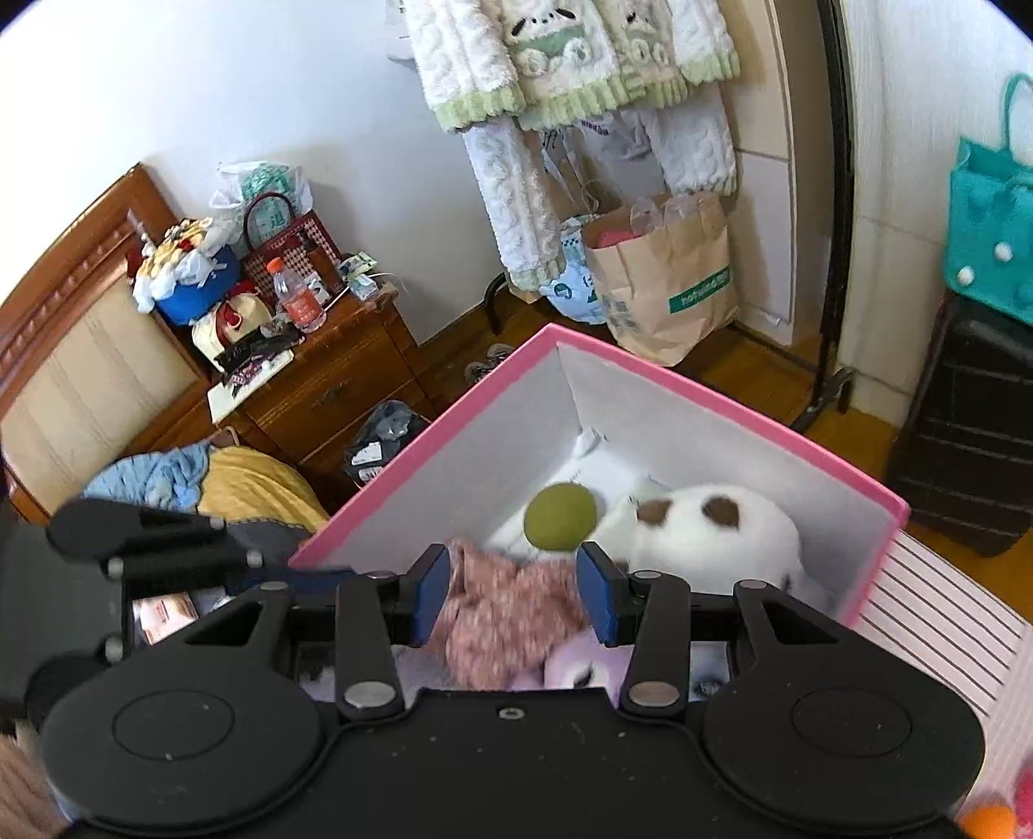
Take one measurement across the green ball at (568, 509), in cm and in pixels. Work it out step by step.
True size ~ 5.1 cm
Opposite edges: (532, 546), (589, 489)
Size in the image = sqrt((589 - 532)**2 + (546 - 489)**2) = 81 px
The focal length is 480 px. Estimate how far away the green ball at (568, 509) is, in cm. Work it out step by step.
Depth = focal length * true size / size in the image = 480 * 5.1 / 81 = 30.2 cm
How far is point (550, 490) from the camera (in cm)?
31.0
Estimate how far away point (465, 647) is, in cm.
20.8
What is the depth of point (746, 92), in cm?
69.6
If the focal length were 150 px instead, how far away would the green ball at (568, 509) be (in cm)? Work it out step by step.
Depth = focal length * true size / size in the image = 150 * 5.1 / 81 = 9.4 cm
